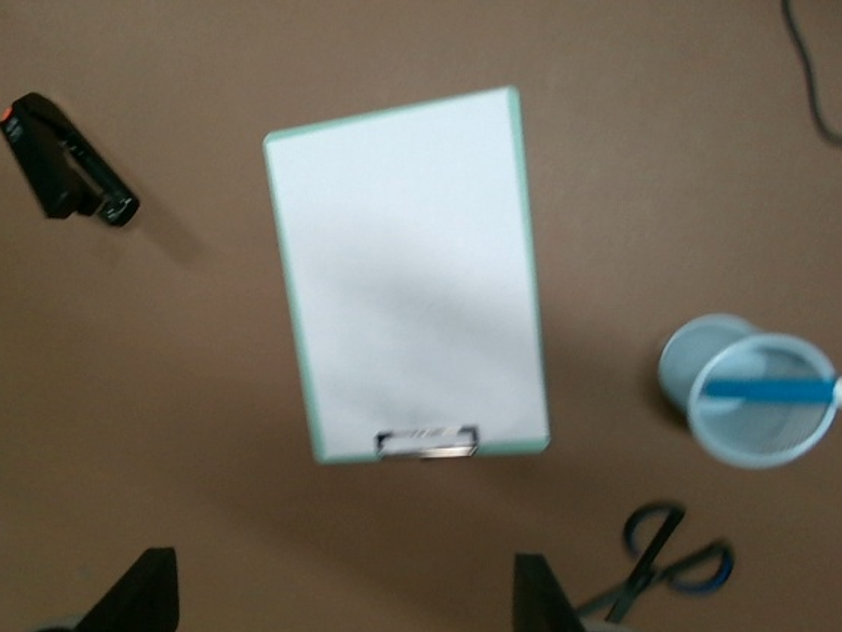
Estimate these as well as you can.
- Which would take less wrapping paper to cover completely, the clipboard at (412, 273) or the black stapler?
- The black stapler
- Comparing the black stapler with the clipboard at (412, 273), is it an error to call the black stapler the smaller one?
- No
